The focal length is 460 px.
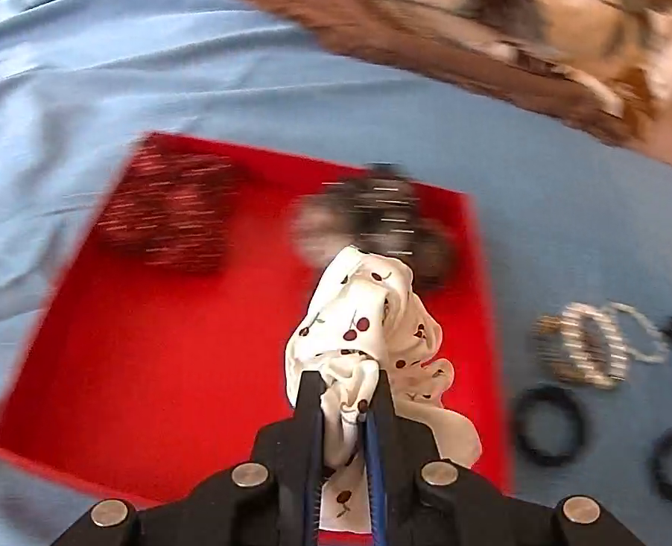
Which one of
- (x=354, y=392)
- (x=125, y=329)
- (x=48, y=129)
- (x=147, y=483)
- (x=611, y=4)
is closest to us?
(x=354, y=392)

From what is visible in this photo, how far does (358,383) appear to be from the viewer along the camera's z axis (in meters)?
0.110

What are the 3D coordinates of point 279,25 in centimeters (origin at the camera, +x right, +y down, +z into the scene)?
(-6.8, -29.0, 48.1)

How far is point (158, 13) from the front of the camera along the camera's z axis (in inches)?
18.34

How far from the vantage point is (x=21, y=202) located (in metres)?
0.271

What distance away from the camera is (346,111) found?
1.369 feet

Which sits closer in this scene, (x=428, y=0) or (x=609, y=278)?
(x=609, y=278)

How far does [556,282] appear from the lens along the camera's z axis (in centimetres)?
33.1

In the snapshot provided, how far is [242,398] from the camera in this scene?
0.224 m

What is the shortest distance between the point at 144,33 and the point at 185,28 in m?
0.048

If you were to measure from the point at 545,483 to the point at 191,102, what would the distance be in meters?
0.401

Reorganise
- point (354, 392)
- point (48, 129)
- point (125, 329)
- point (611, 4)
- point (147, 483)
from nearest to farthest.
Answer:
point (354, 392) < point (147, 483) < point (125, 329) < point (48, 129) < point (611, 4)

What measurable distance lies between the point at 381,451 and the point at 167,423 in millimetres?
156

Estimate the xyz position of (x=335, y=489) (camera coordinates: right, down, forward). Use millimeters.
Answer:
(0, 54, 106)

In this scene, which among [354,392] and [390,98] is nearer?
[354,392]

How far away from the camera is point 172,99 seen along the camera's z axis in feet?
1.231

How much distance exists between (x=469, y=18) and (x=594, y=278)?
316 millimetres

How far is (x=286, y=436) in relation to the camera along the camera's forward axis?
0.305 ft

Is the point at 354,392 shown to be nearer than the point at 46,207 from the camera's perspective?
Yes

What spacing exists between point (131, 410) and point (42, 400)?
0.049 metres

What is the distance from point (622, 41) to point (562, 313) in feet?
1.269

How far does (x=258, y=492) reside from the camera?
0.075 meters

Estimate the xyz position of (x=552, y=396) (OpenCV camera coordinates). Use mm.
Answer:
(137, 79, 260)
